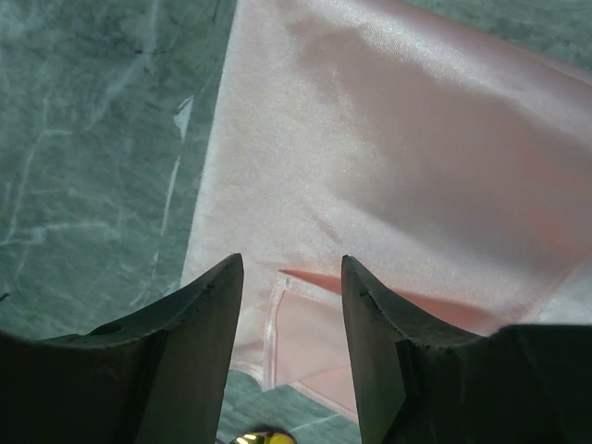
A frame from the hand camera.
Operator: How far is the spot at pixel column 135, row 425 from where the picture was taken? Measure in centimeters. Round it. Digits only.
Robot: 6
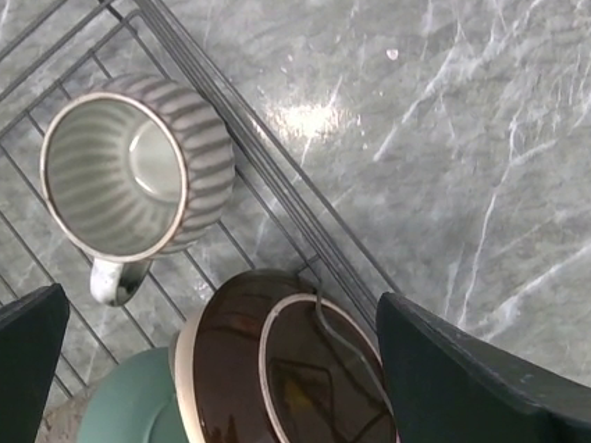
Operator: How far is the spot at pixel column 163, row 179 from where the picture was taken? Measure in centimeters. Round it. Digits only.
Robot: 34
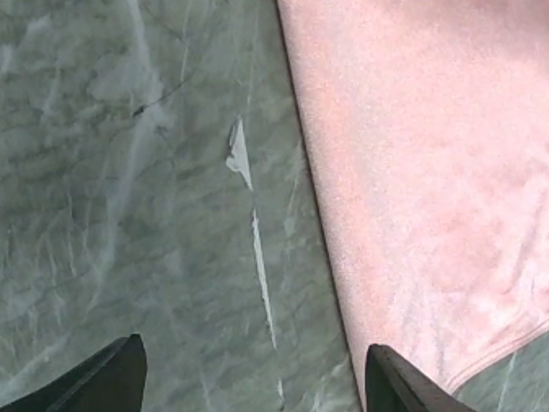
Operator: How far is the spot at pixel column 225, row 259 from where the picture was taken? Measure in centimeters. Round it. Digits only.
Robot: 26
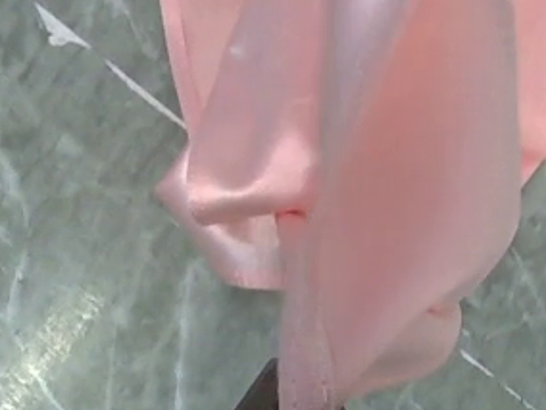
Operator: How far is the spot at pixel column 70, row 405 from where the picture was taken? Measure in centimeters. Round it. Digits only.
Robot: 31
